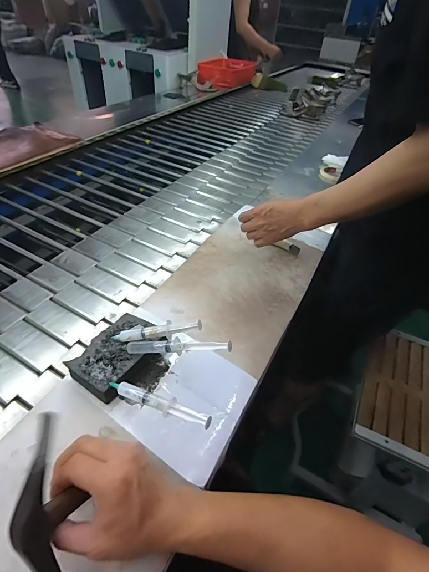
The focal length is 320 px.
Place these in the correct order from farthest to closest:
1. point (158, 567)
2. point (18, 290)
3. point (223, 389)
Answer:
point (18, 290) > point (223, 389) > point (158, 567)

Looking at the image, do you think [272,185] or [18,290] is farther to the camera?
[272,185]

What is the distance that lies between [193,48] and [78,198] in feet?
4.984

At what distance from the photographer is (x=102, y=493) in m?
0.294

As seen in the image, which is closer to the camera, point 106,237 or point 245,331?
point 245,331

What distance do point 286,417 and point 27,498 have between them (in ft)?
3.117

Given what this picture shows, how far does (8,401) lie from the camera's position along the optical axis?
49.9 centimetres

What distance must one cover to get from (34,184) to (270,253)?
791 millimetres

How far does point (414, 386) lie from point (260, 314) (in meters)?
0.547

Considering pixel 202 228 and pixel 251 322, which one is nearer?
pixel 251 322

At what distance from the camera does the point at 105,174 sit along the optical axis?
115.8 cm

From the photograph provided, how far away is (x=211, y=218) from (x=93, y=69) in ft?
6.341

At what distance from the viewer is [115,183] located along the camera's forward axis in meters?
1.102

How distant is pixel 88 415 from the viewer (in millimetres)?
431

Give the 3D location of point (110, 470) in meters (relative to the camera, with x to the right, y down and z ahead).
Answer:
(-0.100, 0.176, 0.306)

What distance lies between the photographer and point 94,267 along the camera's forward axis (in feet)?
2.413

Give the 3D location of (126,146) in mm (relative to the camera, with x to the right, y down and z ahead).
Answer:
(-363, -572, 1315)

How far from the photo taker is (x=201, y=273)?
66.9 centimetres

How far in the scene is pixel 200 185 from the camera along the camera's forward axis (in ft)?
3.592

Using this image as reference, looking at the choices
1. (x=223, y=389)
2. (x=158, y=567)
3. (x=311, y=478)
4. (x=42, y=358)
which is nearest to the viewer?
(x=158, y=567)

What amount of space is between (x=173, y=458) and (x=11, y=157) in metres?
1.083

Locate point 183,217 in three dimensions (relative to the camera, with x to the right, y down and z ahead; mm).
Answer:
(-91, -198, 927)

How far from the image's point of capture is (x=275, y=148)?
1.403m
